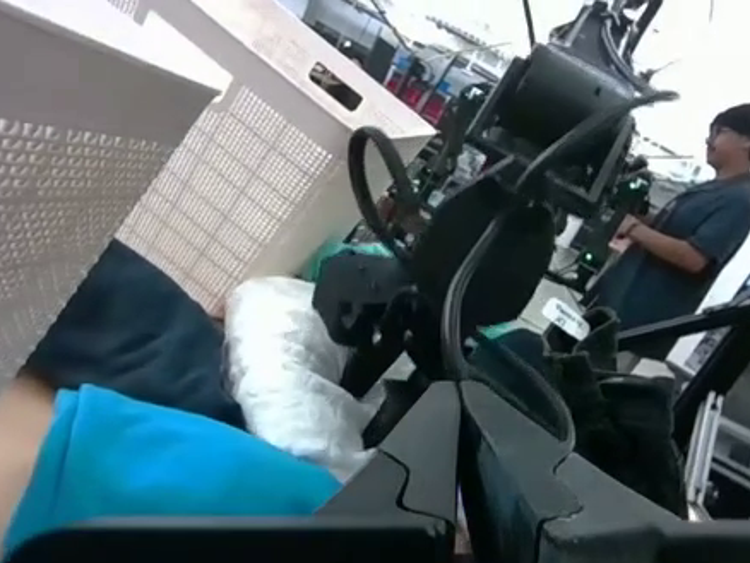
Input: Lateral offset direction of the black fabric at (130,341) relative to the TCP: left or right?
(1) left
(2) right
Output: 1
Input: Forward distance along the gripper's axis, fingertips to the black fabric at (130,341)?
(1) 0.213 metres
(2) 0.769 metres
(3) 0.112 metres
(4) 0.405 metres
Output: 1
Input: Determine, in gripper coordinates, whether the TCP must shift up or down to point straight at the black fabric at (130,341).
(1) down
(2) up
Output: 1
